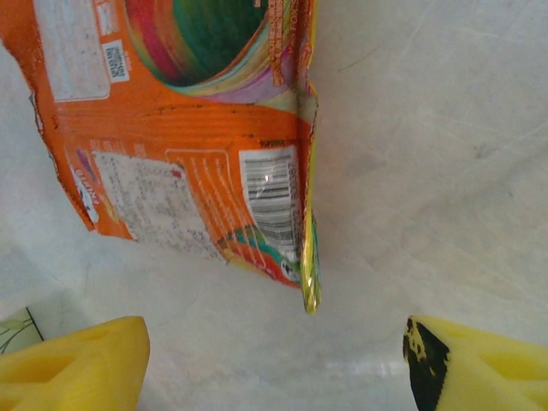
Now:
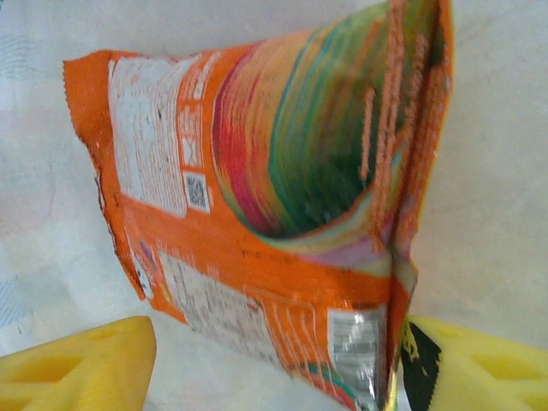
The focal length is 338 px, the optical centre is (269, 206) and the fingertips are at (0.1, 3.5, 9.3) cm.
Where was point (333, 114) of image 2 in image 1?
out of view
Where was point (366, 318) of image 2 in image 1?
[275, 156]
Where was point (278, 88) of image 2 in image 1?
out of view
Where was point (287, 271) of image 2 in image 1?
[199, 118]
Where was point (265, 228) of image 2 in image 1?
[176, 76]
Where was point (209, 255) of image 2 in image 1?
[134, 130]
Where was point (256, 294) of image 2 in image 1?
[177, 156]
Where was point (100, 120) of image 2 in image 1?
[27, 25]
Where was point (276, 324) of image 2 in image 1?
[198, 186]
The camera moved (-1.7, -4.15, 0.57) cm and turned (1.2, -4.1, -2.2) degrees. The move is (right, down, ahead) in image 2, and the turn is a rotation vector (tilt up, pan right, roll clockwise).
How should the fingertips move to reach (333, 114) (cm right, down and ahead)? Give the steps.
Same point in image 1: out of view, so can't triangulate
Estimated depth ≈ 7.6 cm
Right of the camera = (x - centre x) × depth / focal length = (333 - 269) × 7.6 / 338 = 1.4 cm
Down from the camera = (y - centre y) × depth / focal length = (114 - 206) × 7.6 / 338 = -2.1 cm
From the fingertips = (right, down, depth) - fingertips = (1.4, -2.1, 7.6) - (0.1, 3.5, 9.3) = (1.3, -5.6, -1.7) cm
If I closed now, would that point be between the fingertips? no
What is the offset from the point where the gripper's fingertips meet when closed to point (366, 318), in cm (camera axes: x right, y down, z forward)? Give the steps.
Same point in image 1: (275, 156)
Lens distortion: small
With the camera's turn undone = (275, 156) rotated by (-1.2, 4.1, 2.2) degrees = (301, 164)
Disparity in y = 164 - 318 = -154 px
Pixels from centre = 164 - 206 = -42 px
Depth = (focal length × move down - pixels from centre × move ahead) / disparity = (338 × (-4.15) - (-42) × 0.57) / (-154) = (-1402.7 - (-23.94)) / (-154) = -1378.76 / (-154) = 9.0 cm
Right of the camera = (x - centre x) × depth / focal length = (366 - 269) × 9.0 / 338 = 2.6 cm
Down from the camera = (y - centre y) × depth / focal length = (318 - 206) × 9.0 / 338 = 3.0 cm
From the fingertips = (right, down, depth) - fingertips = (2.6, 3.0, 9.0) - (0.1, 3.5, 9.3) = (2.5, -0.5, -0.3) cm
If I closed now, would that point be between the fingertips? maybe
